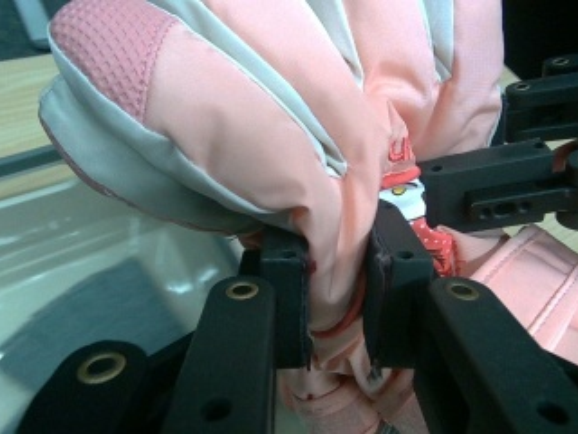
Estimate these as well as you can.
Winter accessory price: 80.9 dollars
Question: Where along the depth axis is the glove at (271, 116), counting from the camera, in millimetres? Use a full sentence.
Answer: The scene depth at the glove at (271, 116) is 73 millimetres.

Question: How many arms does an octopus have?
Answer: An octopus has eight arms.

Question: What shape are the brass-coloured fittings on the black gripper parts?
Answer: They are round, like small rings.

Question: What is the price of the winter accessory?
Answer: The winter accessory costs 80.9 dollars.

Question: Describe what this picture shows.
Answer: Black gripper fingers are pinching a padded pink and pale grey glove above a light-coloured surface, with a pale tray or bin at the lower left.

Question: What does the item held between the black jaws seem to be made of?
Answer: It seems to be made of soft, padded fabric.

